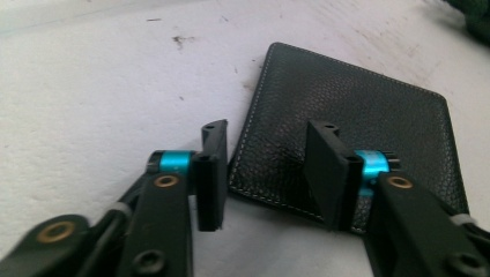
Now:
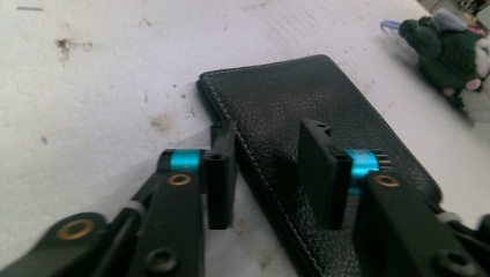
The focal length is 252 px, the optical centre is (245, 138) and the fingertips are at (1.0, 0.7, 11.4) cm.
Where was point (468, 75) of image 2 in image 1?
out of view
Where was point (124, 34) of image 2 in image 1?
[212, 28]
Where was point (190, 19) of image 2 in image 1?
[253, 12]
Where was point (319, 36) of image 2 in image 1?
[360, 12]
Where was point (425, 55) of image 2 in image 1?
[472, 14]
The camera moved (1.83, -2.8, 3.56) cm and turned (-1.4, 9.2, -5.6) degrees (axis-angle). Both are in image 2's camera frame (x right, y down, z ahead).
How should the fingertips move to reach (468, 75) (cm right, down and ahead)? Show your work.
In image 1: out of view, so can't triangulate
Depth ~ 22.4 cm
Right of the camera ~ 20.1 cm
Down from the camera ~ -5.7 cm
From the fingertips = (right, down, depth) - fingertips = (20.1, -5.7, 22.4) - (1.0, 0.7, 11.4) = (19.1, -6.4, 11.0) cm
Would closing now pinch that exact spot? no
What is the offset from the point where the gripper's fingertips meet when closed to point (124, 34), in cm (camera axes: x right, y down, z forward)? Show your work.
In image 1: (212, 28)
Lens distortion: small
Corrected for the turn = (212, 28) rotated by (1.4, -9.2, 5.6) degrees = (181, 12)
Parallax in x = 181 - 124 = 57 px
Pixels from centre = 181 - 245 = -64 px
Depth = (focal length * move right - pixels from centre * move ahead) / parallax = (252 * 1.83 - (-64) * 3.56) / 57 = (461.16 - (-227.84)) / 57 = 689 / 57 = 12.1 cm
Right of the camera = (x - centre x) * depth / focal length = (124 - 245) * 12.1 / 252 = -5.8 cm
Down from the camera = (y - centre y) * depth / focal length = (34 - 138) * 12.1 / 252 = -5.0 cm
From the fingertips = (right, down, depth) - fingertips = (-5.8, -5.0, 12.1) - (1.0, 0.7, 11.4) = (-6.8, -5.7, 0.7) cm
Would closing now pinch that exact spot? no
